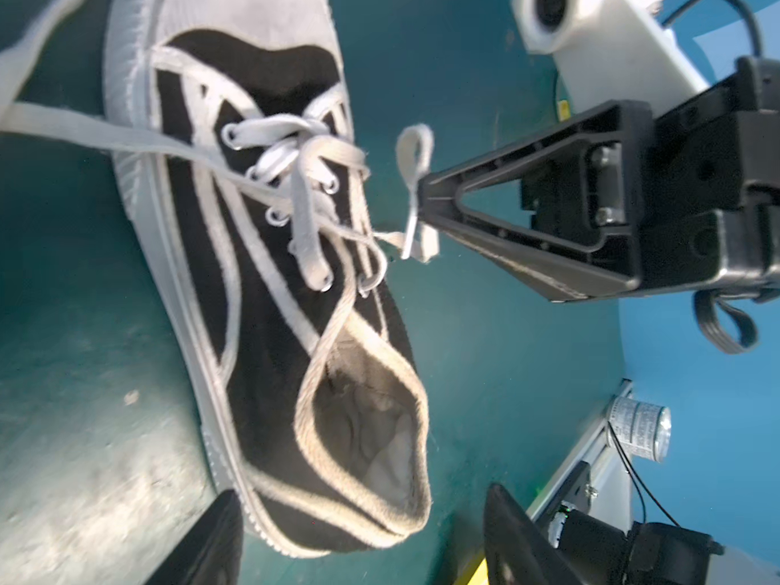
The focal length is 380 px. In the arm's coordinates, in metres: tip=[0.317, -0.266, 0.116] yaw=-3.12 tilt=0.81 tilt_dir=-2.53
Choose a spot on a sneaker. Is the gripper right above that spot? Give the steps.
Sneaker: pixel (227, 133)
Spot straight below the gripper: (277, 441)
Gap right in the picture: about -0.007 m
Gap up in the picture: about 0.094 m
Picture right, in the arm's axes = (cos(yaw), sin(yaw)) = (cos(-3.12), sin(-3.12)) = (-1.000, -0.022)
Picture up, in the arm's axes = (-sin(yaw), cos(yaw)) = (0.022, -1.000)
Move = gap right * picture right + gap up * picture up = -0.007 * (-1.000, -0.022) + 0.094 * (0.022, -1.000) = (0.009, -0.094) m
New position = tip + move = (0.317, -0.266) + (0.009, -0.094) = (0.326, -0.360) m
Distance to move = sqrt(0.009^2 + (-0.094)^2) = 0.094 m
Lined up (within 0.02 m)? 0.094 >= 0.02, so no
